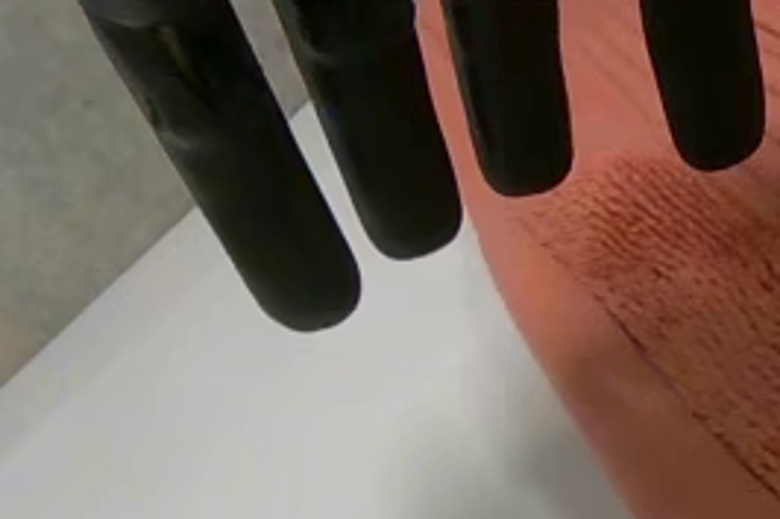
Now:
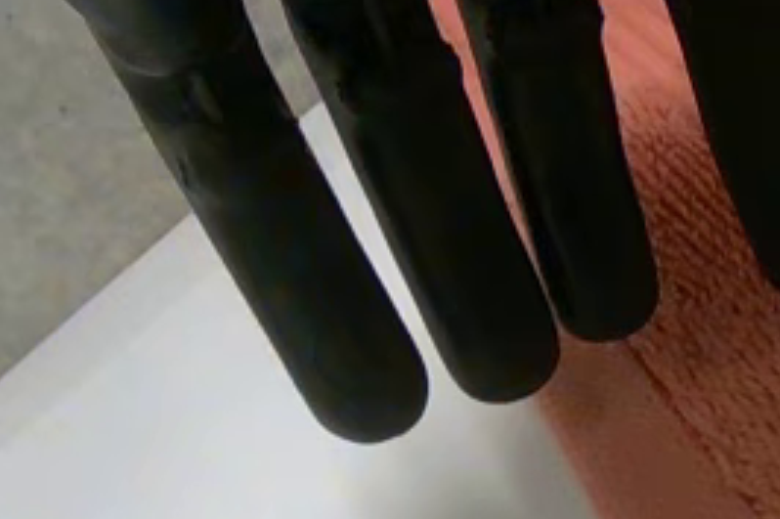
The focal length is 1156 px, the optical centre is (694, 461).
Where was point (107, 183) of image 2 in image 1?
[129, 170]
